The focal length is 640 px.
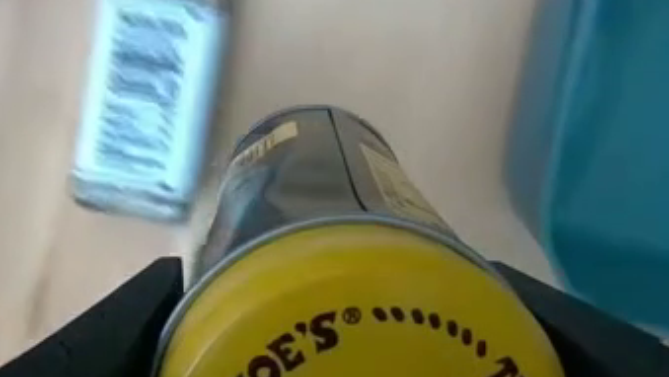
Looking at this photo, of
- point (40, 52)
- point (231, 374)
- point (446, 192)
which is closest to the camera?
point (231, 374)

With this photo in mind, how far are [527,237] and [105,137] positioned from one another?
174 millimetres

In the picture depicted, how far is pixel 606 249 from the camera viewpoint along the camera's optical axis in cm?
27.0

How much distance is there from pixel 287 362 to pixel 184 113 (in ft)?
0.513

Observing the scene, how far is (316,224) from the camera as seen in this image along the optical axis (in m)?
0.071

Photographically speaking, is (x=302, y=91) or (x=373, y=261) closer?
(x=373, y=261)

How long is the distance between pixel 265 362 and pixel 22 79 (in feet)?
0.718

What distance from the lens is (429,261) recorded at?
0.067 m

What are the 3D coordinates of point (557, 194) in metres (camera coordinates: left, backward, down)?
(-0.089, -0.270, 0.002)

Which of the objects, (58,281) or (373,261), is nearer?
(373,261)

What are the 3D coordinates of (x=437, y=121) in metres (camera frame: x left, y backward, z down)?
(-0.040, -0.263, -0.027)

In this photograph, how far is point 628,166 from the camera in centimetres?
27.1

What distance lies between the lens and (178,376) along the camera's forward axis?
0.066 m

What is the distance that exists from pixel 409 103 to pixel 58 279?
162 millimetres

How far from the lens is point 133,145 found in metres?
0.209

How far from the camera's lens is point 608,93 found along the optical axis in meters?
0.267

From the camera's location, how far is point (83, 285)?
0.847ft
